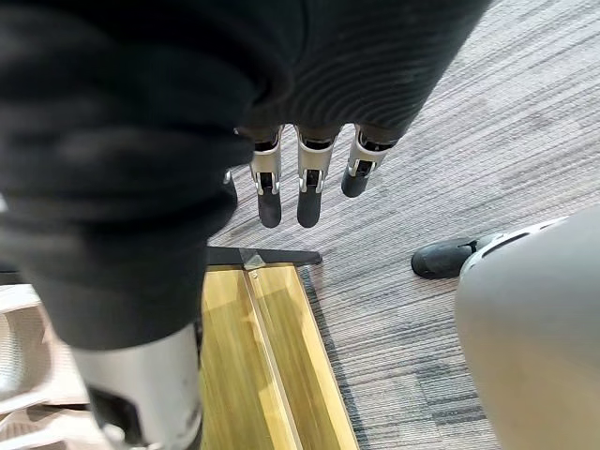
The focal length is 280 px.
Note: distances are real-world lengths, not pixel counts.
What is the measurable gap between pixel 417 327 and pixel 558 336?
1.513ft

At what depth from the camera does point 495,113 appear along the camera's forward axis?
490 mm

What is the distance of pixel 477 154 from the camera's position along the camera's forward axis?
50.0cm

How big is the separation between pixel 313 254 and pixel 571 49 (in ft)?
1.81

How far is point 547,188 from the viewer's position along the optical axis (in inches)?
17.98

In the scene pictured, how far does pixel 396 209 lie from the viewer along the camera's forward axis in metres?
0.56

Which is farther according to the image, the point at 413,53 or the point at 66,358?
the point at 66,358

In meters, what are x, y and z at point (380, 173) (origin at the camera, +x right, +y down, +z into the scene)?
(0.178, -0.124, 0.573)

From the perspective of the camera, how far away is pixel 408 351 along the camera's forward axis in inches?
21.41

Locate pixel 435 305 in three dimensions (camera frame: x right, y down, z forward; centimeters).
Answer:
(26.6, 13.0, 52.6)

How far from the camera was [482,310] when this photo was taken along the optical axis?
0.16 meters

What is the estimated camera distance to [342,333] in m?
0.60

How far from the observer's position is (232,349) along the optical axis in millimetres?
381

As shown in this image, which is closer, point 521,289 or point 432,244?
point 521,289

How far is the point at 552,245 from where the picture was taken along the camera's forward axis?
0.433ft

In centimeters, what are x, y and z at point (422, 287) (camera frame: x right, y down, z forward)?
(24.6, 9.9, 53.6)

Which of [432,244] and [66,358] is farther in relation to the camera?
[432,244]

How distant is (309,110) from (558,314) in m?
0.13

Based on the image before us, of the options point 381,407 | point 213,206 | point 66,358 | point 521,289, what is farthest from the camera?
point 381,407

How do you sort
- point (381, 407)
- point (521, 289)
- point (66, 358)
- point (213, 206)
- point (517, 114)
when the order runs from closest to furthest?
1. point (213, 206)
2. point (521, 289)
3. point (66, 358)
4. point (517, 114)
5. point (381, 407)

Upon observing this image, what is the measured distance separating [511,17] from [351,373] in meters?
0.72

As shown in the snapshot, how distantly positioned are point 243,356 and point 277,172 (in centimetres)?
31.1

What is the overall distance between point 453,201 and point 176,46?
22.46 inches
